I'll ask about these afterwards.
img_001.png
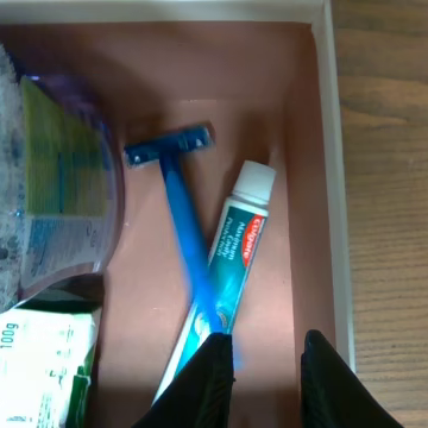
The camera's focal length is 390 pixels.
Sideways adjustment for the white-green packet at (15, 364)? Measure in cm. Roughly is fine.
left 10
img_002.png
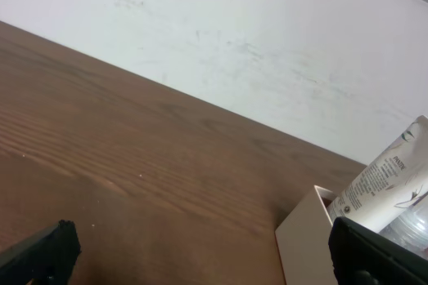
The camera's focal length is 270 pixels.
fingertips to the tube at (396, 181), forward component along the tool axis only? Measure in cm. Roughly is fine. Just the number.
12
